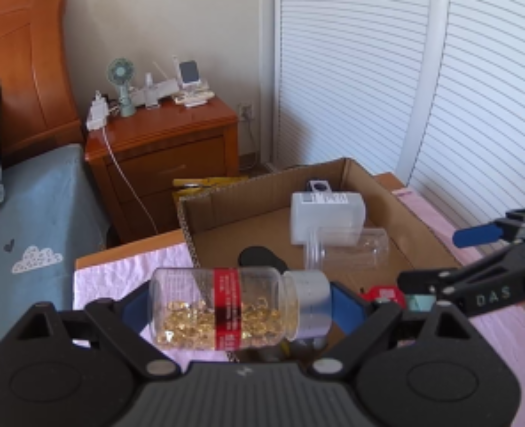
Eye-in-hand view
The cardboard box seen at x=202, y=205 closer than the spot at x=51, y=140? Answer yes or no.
yes
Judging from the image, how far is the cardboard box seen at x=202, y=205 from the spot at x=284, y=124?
41.0 in
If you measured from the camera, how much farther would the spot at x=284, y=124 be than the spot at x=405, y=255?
37.4 in
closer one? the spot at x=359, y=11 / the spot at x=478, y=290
the spot at x=478, y=290
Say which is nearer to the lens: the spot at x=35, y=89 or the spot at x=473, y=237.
the spot at x=473, y=237
